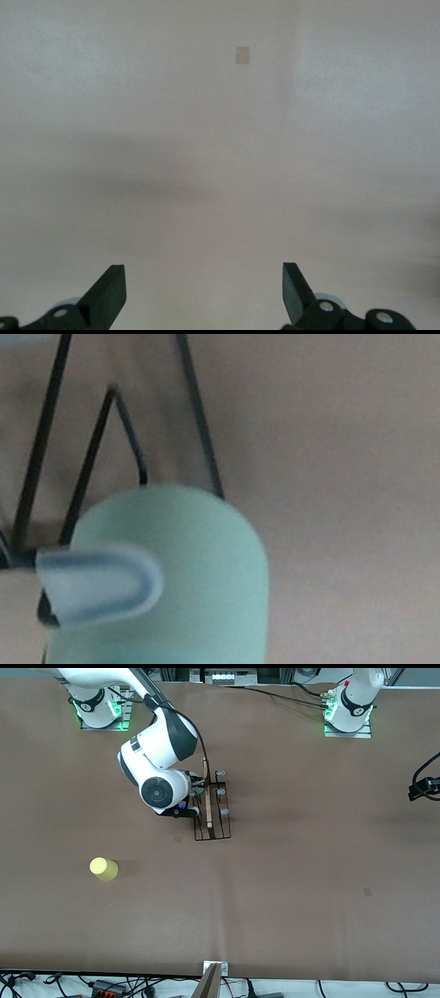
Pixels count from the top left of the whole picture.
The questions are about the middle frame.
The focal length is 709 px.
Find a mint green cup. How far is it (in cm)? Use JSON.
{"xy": [159, 661], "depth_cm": 19.5}
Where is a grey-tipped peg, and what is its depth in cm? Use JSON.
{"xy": [97, 584], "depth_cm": 15.5}
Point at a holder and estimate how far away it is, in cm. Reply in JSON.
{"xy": [181, 356], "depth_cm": 27.7}
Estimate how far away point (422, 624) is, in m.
0.373
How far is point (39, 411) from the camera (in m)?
0.295
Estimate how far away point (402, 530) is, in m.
0.331
